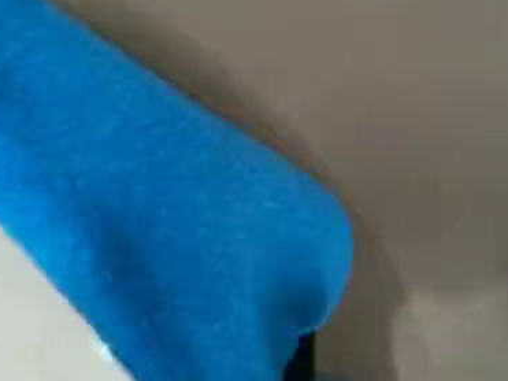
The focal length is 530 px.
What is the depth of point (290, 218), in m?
0.11
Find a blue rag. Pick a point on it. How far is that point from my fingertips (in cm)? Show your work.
Where the fingertips would meet: at (283, 352), depth ≈ 15.6 cm
Blue rag: at (201, 254), depth ≈ 9.5 cm
Ahead = object depth - fingertip depth = 9.5 - 15.6 = -6.1 cm
Right of the fingertips ≈ -1.1 cm
Down from the fingertips ≈ -3.7 cm
Distance = √(ahead² + right² + down²) = √((-6.1)² + (-1.1)² + (-3.7)²) = 7.2 cm
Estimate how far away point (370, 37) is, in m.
0.10
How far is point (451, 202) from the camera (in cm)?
12.4
